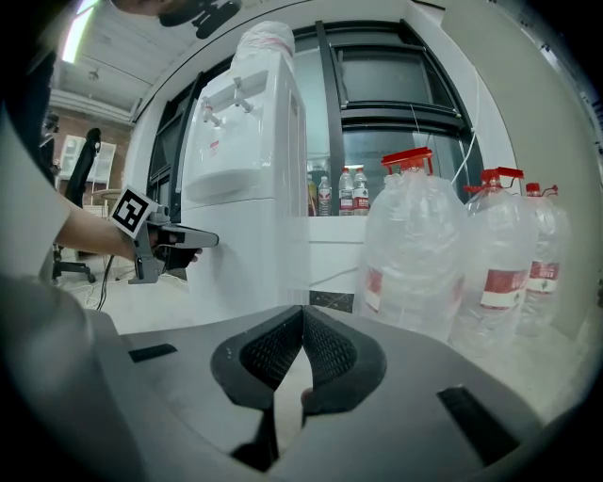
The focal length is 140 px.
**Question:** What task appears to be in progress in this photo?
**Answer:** Operating hand-held grippers near a water dispenser.

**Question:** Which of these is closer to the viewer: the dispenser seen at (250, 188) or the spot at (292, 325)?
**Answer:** The spot at (292, 325).

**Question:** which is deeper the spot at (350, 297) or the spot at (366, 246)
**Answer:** The spot at (350, 297).

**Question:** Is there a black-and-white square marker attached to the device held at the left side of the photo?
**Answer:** Yes, a black-and-white square marker is attached to that device.

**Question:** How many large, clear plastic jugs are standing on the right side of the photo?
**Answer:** There are three large, clear plastic jugs on the right side.

